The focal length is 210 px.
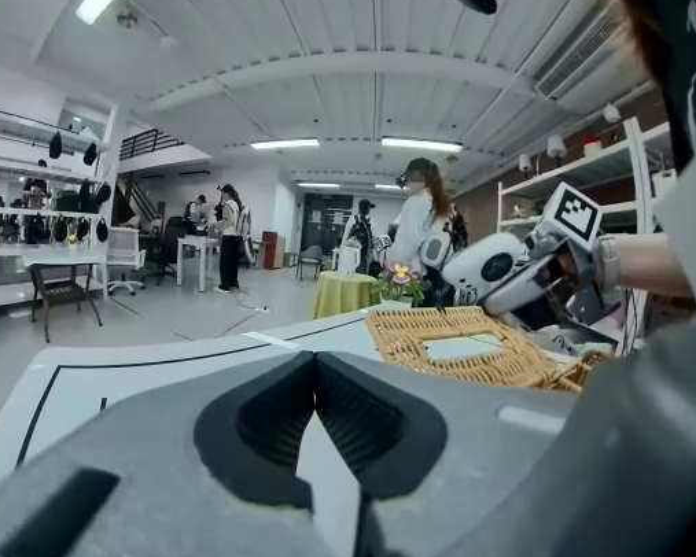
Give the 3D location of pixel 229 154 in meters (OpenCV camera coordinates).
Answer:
(-2.661, -2.845, 3.735)

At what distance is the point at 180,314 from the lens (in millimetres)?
1871

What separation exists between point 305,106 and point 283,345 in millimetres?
3467

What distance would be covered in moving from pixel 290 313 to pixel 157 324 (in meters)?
1.543

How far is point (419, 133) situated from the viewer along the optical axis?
3.090 meters

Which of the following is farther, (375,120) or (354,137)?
(354,137)

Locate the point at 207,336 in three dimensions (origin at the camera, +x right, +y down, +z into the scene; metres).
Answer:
(-1.274, 0.584, 1.651)

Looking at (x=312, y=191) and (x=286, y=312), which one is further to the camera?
(x=312, y=191)

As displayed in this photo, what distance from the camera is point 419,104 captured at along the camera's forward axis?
229.3 cm

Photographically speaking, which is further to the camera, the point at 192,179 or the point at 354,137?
the point at 192,179

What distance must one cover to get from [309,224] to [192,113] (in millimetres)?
3523

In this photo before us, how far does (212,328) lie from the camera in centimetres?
180.9

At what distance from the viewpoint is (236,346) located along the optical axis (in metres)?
0.310

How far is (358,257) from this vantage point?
5.833 ft

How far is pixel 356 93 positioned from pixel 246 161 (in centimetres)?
339.5

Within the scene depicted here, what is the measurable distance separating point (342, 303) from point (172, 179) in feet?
20.176

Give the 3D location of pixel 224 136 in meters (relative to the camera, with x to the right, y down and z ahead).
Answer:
(-2.474, -2.908, 3.161)

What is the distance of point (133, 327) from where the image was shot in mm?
1351

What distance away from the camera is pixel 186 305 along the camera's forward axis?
7.005 ft

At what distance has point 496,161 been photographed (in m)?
3.570

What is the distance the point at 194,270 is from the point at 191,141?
2.762 m
